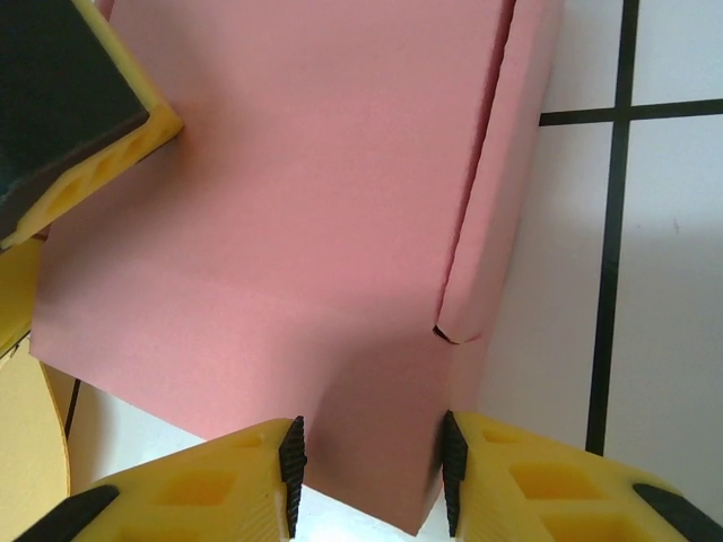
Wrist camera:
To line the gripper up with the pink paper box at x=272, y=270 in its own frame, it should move 0.9 inches left and 1.0 inches up.
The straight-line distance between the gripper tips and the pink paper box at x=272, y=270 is 1.8 inches.
